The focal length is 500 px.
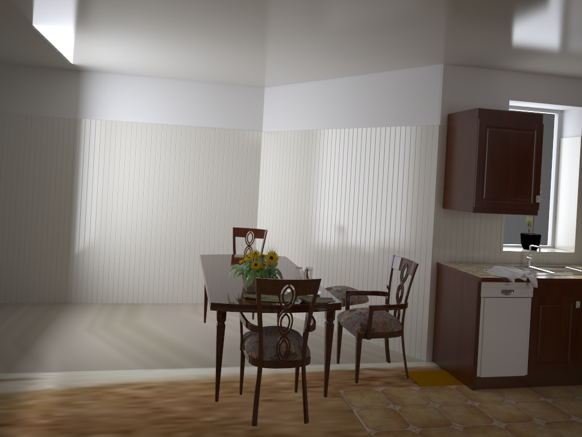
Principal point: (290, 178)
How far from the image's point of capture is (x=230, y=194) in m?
5.64

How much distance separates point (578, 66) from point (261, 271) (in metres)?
3.00

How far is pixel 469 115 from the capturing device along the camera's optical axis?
3.84m

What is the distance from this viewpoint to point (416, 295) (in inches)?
166

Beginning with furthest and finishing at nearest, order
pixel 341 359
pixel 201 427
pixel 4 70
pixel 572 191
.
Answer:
pixel 4 70 → pixel 572 191 → pixel 341 359 → pixel 201 427

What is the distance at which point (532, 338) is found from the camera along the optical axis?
12.1 ft

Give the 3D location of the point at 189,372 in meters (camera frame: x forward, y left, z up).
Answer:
(3.65, 0.74, -1.41)

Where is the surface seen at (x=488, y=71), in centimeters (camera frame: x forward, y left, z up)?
(422, -166, 90)

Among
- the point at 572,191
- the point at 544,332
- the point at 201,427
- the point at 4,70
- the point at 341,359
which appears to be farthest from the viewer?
the point at 4,70

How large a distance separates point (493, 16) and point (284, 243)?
3202mm

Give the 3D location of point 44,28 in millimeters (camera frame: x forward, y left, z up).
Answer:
(3719, 1828, 1106)

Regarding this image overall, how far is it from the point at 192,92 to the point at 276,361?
3.66 meters

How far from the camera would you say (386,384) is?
11.9 ft

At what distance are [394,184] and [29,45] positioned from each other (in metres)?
3.36

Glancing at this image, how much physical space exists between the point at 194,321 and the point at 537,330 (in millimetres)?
3011

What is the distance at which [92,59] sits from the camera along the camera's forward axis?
4699 millimetres

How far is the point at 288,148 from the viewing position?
17.7 ft

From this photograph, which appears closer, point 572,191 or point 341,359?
point 341,359

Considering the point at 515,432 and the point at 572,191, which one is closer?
the point at 515,432

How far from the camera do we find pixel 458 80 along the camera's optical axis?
4.16 metres

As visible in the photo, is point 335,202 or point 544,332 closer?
point 544,332

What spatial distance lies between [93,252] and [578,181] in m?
4.78

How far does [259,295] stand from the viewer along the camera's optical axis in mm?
2514
